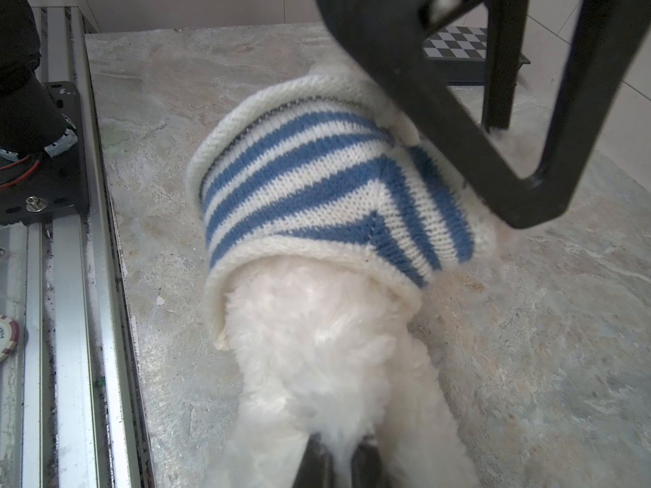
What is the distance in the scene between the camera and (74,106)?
0.350 m

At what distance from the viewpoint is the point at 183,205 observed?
30.3 centimetres

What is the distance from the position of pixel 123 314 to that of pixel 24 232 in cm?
12.6

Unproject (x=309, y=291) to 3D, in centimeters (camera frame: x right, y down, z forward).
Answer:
(-0.5, 1.6, 9.4)

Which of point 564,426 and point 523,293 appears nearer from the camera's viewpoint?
point 564,426

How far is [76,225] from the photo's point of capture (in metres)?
0.275

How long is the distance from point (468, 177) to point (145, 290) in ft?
0.891

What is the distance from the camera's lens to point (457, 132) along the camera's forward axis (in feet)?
0.232

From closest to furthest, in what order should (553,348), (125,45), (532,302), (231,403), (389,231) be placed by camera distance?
(389,231), (231,403), (553,348), (532,302), (125,45)

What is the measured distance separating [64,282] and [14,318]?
3.8cm

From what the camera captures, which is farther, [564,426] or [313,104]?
[564,426]

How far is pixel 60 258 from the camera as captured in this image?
0.256 meters

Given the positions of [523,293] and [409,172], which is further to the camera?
[523,293]

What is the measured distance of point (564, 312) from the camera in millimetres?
286

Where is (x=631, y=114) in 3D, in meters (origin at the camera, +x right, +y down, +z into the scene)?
(0.493, -0.194, 0.442)

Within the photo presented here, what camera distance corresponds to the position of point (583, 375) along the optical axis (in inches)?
9.90

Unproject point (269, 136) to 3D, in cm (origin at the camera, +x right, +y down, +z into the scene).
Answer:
(-2.2, -4.0, 11.4)

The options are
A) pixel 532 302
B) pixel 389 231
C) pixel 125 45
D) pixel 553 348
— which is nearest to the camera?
pixel 389 231

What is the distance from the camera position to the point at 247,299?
104 mm

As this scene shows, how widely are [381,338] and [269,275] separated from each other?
45 mm

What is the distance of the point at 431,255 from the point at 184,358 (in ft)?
0.705

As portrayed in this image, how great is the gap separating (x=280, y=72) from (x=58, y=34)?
319 millimetres

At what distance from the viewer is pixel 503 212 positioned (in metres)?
0.083
